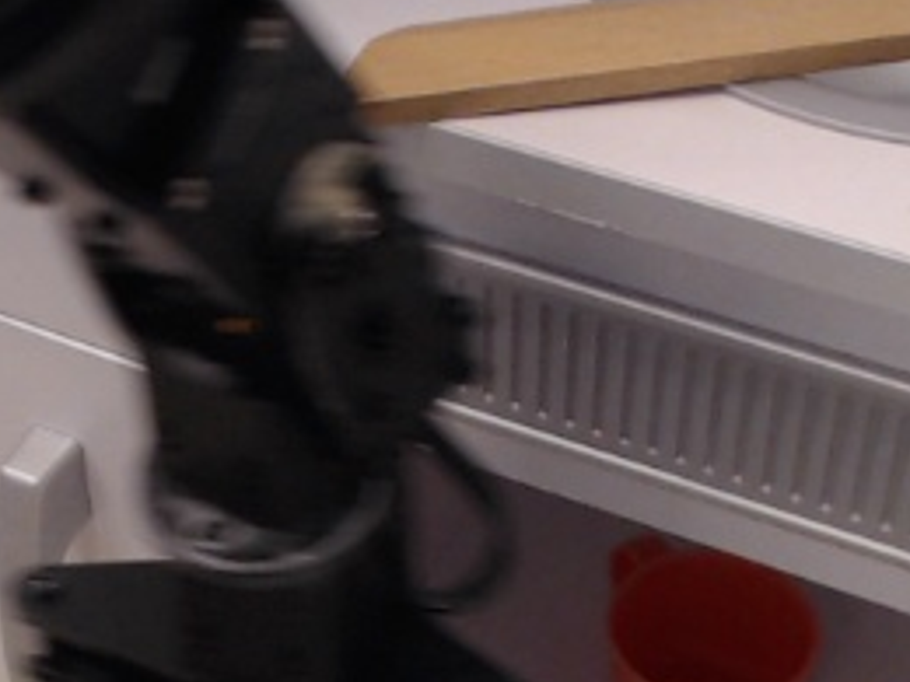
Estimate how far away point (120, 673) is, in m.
0.402
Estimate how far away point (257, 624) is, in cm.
36.2
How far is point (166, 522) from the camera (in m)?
0.346
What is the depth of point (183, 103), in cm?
26.0
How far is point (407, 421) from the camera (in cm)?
33.8
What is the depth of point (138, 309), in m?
0.335
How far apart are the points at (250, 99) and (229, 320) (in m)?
0.071
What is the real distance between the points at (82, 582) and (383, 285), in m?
0.112
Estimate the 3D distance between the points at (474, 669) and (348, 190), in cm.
11.9
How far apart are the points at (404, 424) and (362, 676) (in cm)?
6.0
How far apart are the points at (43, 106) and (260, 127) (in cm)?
4.9
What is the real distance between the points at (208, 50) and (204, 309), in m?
0.073
